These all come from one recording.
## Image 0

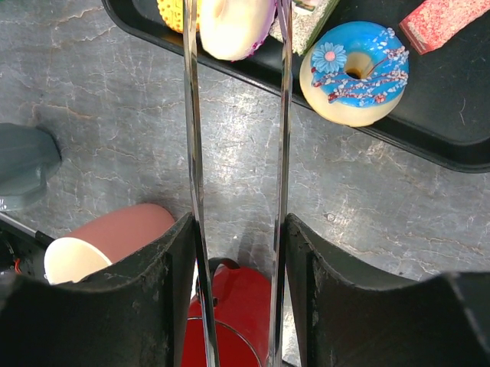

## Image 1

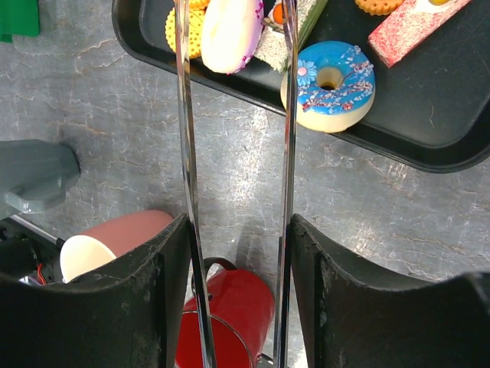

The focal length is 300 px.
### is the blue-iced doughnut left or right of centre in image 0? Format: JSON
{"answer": "right"}

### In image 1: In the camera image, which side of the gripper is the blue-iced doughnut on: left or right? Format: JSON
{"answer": "right"}

